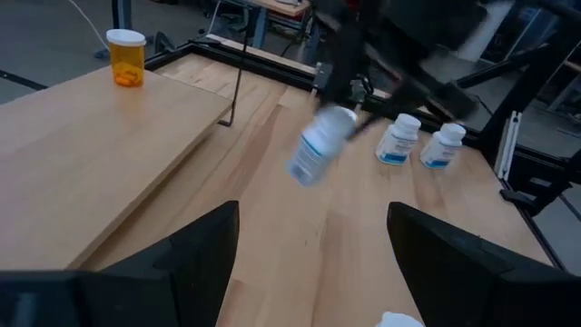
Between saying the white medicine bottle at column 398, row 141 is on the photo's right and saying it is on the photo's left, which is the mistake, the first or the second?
The second
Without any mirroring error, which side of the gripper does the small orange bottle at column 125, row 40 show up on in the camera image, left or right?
Left
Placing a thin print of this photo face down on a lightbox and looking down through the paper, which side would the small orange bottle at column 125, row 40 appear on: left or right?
Right
